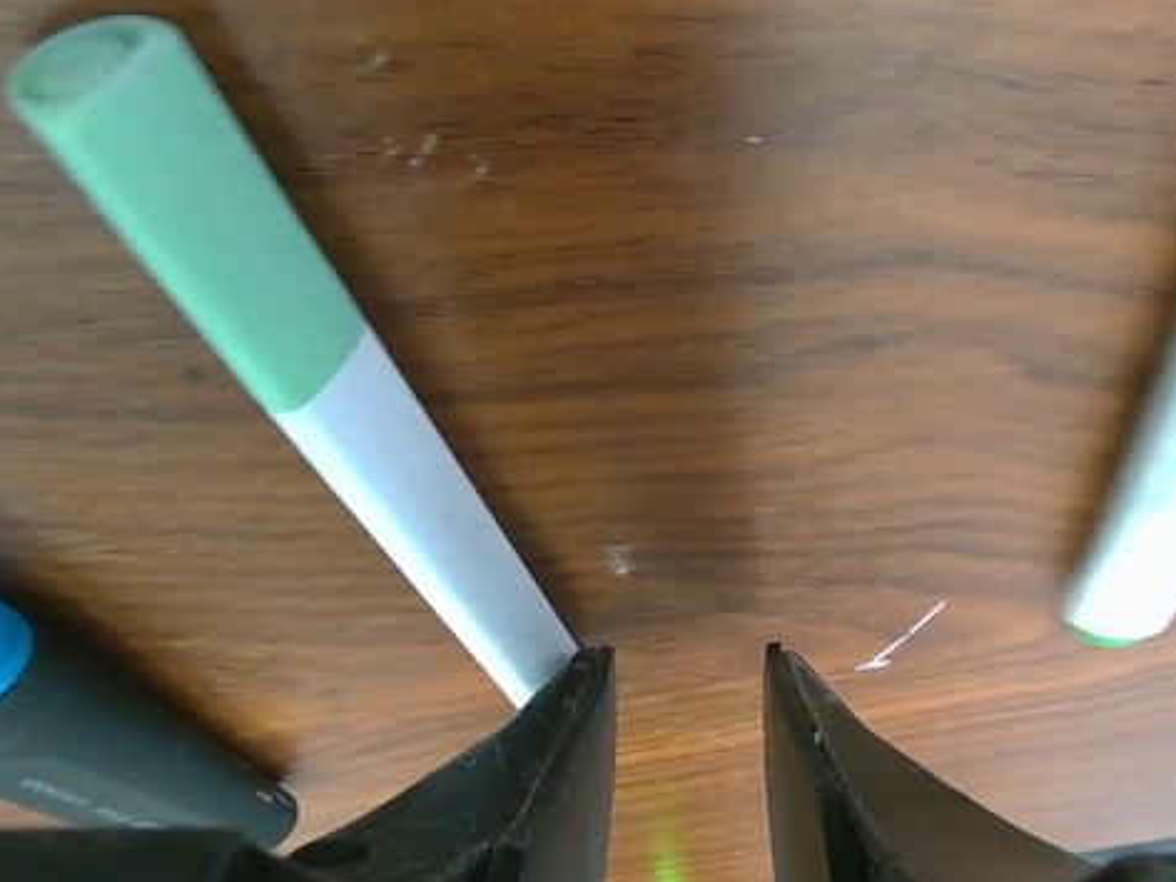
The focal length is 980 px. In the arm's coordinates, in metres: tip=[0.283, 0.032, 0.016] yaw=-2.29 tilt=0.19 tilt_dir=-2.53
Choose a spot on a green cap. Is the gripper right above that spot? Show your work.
Green cap: pixel (118, 95)
Spot straight below the gripper: (674, 614)
Gap right in the image ≈ -0.040 m
Gap up in the image ≈ 0.095 m
Image right, in the arm's axes = (cos(yaw), sin(yaw)) = (cos(-2.29), sin(-2.29)) = (-0.659, -0.752)
Image up, in the arm's axes = (-sin(yaw), cos(yaw)) = (0.752, -0.659)
Move = gap right * image right + gap up * image up = -0.040 * (-0.659, -0.752) + 0.095 * (0.752, -0.659) = (0.098, -0.033) m
New position = tip + move = (0.283, 0.032) + (0.098, -0.033) = (0.381, -0.001) m
Distance to move = sqrt(0.098^2 + (-0.033)^2) = 0.103 m
Lined up (within 0.02 m)? 0.103 >= 0.02, so no
